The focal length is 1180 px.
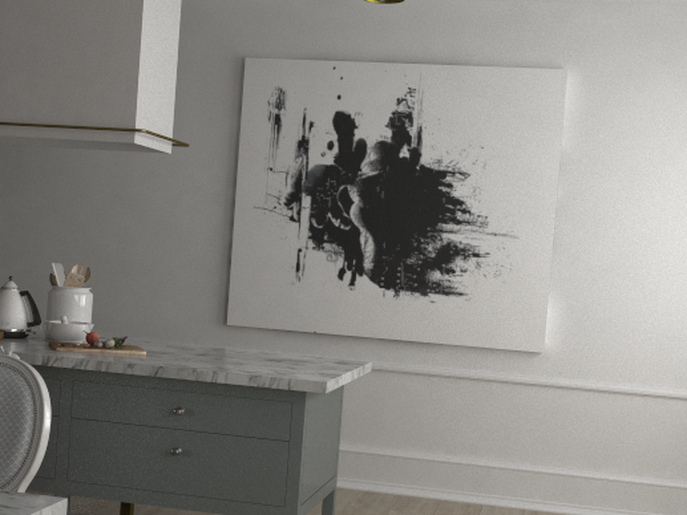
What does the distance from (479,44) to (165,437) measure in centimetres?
264

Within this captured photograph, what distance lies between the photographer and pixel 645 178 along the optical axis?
5489 mm

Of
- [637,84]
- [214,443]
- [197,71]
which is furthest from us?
[197,71]

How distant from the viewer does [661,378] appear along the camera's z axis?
5460 mm

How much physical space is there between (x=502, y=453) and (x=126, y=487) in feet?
7.21

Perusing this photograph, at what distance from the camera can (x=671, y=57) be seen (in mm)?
5474

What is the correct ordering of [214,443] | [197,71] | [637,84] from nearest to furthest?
[214,443] → [637,84] → [197,71]

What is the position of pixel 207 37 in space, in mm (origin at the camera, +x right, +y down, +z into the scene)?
(-674, -1088, 5889)

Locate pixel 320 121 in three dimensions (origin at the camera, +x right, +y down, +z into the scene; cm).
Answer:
(-11, -66, 573)

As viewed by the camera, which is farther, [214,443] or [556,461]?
[556,461]

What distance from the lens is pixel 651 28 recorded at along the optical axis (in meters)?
5.49

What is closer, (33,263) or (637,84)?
(637,84)

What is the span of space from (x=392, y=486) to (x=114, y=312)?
1.66 metres

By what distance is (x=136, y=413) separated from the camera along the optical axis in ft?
13.1

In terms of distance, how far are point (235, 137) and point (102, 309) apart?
1.11 m

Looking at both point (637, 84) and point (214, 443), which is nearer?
point (214, 443)

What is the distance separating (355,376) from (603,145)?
195cm

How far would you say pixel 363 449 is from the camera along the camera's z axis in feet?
18.7

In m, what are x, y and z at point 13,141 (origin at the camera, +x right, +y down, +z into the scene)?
(-1.34, -0.47, 4.79)

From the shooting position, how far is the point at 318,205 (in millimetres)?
5731

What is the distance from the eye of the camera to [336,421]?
4.45 m

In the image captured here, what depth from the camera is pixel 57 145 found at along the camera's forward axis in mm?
4755

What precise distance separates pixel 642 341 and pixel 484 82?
141 cm
